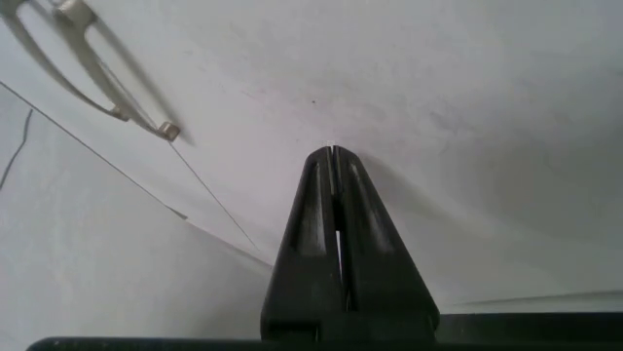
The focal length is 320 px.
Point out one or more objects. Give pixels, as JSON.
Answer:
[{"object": "handles", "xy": [92, 58]}]

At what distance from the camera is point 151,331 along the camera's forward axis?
2.348 feet
